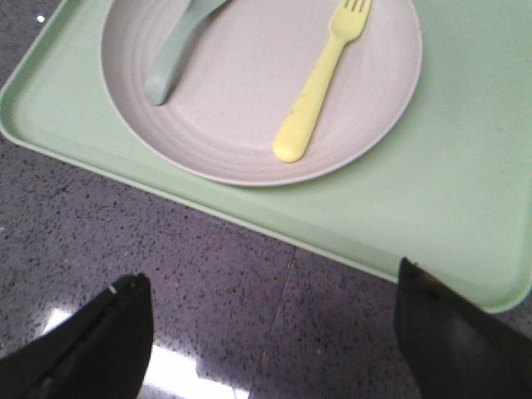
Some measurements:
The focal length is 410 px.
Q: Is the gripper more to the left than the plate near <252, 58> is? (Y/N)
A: N
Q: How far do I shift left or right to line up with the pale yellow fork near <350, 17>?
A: 63 millimeters right
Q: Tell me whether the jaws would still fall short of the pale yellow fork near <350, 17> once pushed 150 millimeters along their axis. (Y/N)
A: Y
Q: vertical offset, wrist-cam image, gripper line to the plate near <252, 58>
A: 55 millimeters up
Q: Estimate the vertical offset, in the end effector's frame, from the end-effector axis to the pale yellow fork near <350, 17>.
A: 84 millimeters up
